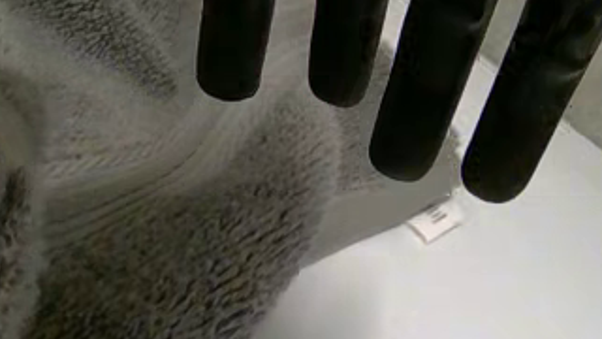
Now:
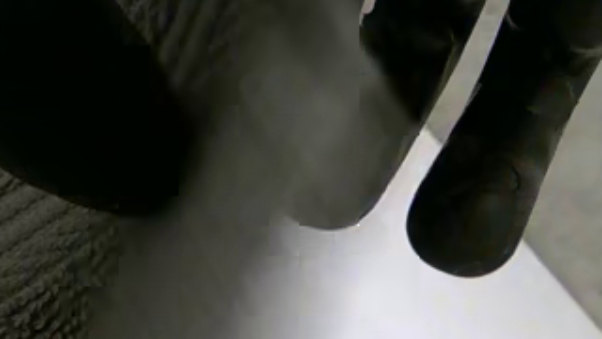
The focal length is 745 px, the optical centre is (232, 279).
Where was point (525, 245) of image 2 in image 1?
[566, 126]
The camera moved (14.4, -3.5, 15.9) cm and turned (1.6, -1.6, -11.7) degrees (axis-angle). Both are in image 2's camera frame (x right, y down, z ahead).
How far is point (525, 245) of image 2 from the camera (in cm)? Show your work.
Match in image 1: (566, 126)
Lens distortion: small
Without the rotation = (566, 126) rotated by (-1.6, 1.6, 11.7) degrees = (612, 219)
Disparity in x = 612 - 525 = 87 px
Pixels from centre = 612 - 232 = 380 px
Depth = (focal length * move right - pixels from centre * move ahead) / disparity = (745 * 14.4 - 380 * 15.9) / 87 = (10728 - 6042) / 87 = 4686 / 87 = 53.9 cm
